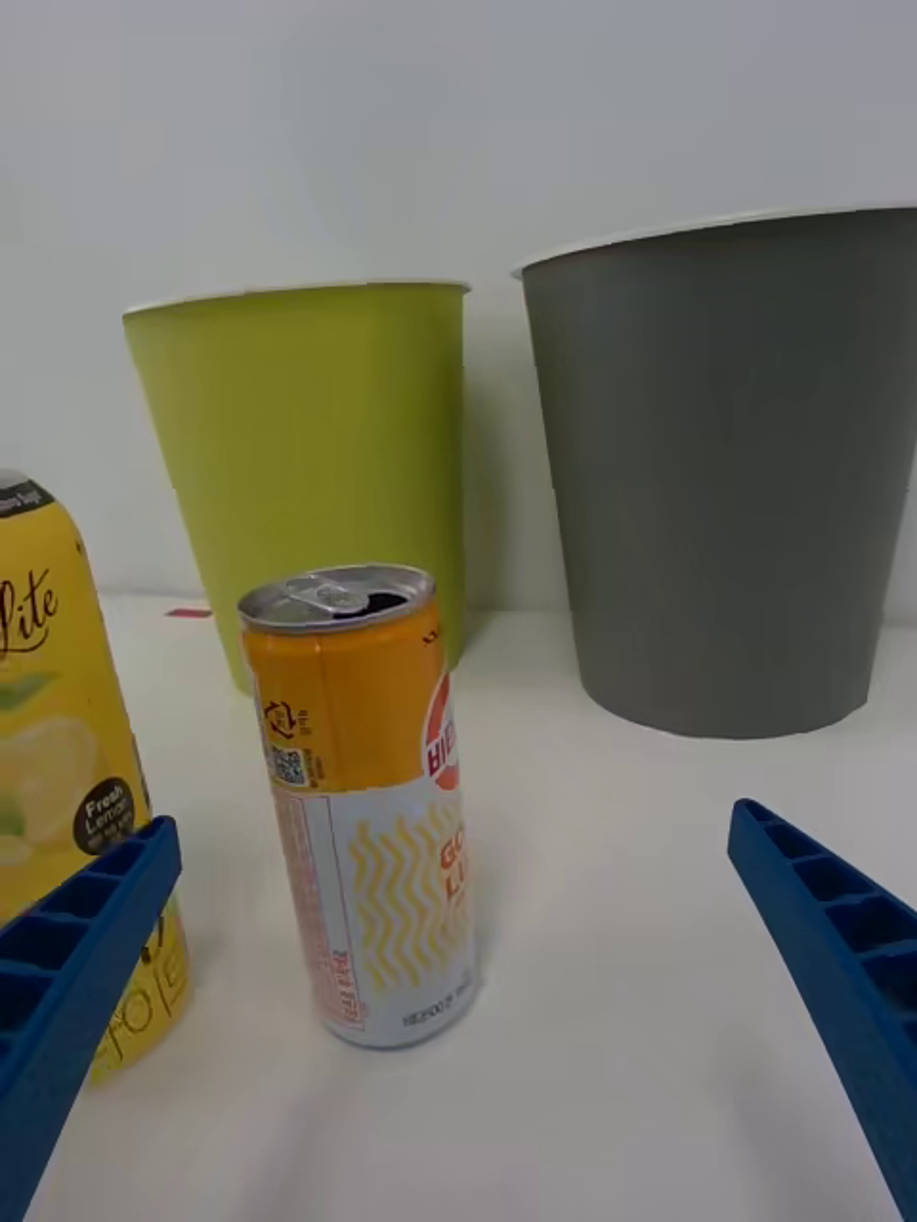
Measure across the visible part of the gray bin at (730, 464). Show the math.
Real size ~ 23.0 cm
Edges: (716, 227), (788, 731)
Size in pixels = sqrt((788 - 716)**2 + (731 - 227)**2) = 509 px
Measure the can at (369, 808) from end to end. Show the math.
Real size ~ 13.8 cm
Edges: (331, 570), (407, 1043)
Size in pixels = sqrt((407 - 331)**2 + (1043 - 570)**2) = 479 px
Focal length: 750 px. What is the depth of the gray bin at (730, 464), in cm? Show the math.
Depth = focal length * real size / size in pixels = 750 * 23.0 / 509 = 33.9 cm
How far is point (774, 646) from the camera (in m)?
0.35
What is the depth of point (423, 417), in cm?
41.0
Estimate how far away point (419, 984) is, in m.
0.21
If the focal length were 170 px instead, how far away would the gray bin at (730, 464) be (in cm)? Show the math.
Depth = focal length * real size / size in pixels = 170 * 23.0 / 509 = 7.7 cm
